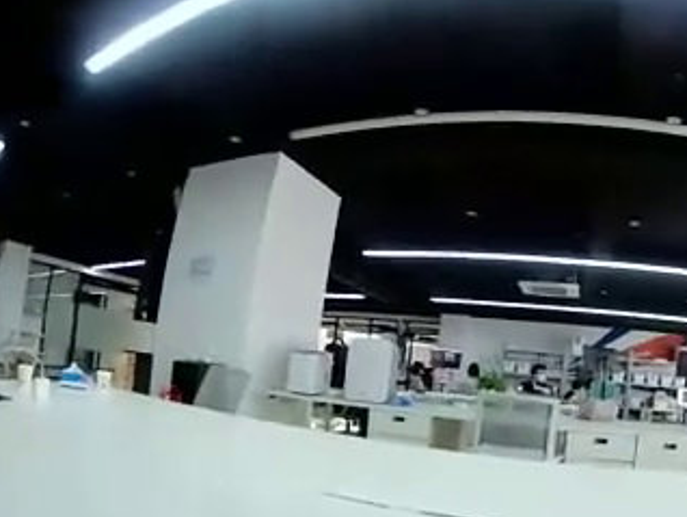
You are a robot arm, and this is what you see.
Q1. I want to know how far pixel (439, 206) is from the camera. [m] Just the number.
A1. 4.439

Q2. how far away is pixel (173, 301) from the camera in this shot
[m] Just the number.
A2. 3.769

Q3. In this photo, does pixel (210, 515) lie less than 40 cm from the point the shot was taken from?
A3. no

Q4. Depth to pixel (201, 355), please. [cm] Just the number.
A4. 344.6

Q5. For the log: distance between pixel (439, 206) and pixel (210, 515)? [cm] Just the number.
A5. 416.9

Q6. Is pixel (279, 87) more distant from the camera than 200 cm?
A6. yes

